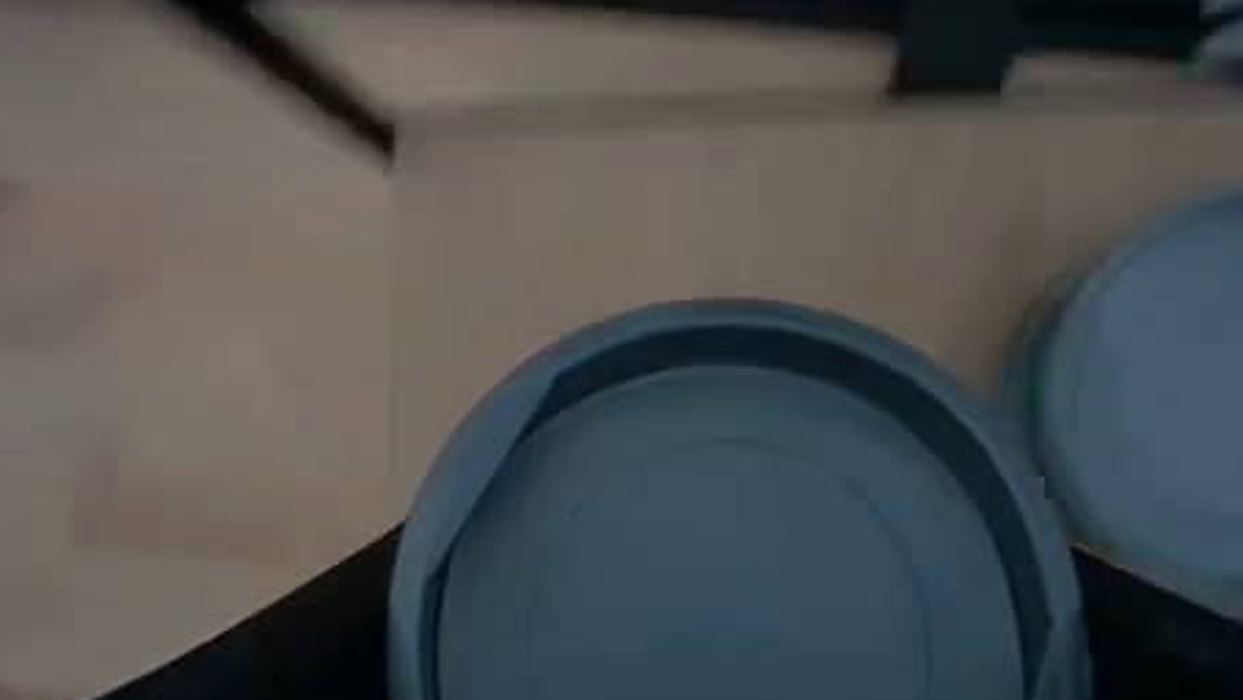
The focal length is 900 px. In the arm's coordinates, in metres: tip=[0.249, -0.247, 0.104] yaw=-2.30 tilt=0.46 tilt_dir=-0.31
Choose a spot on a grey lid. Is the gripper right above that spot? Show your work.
Grey lid: pixel (737, 649)
Spot straight below the gripper: (736, 563)
Offset right in the picture ~ 0.003 m
Offset up in the picture ~ -0.005 m
Picture right, in the arm's axes = (cos(yaw), sin(yaw)) = (cos(-2.30), sin(-2.30)) = (-0.666, -0.746)
Picture up, in the arm's axes = (-sin(yaw), cos(yaw)) = (0.746, -0.666)
Move = offset right * picture right + offset up * picture up = 0.003 * (-0.666, -0.746) + (-0.005) * (0.746, -0.666) = (-0.006, 0.001) m
Goal = tip + move = (0.249, -0.247) + (-0.006, 0.001) = (0.243, -0.246) m
Length of the move = sqrt((-0.006)**2 + 0.001**2) = 0.006 m
Lined up (within 0.02 m)? 0.006 < 0.02, so yes
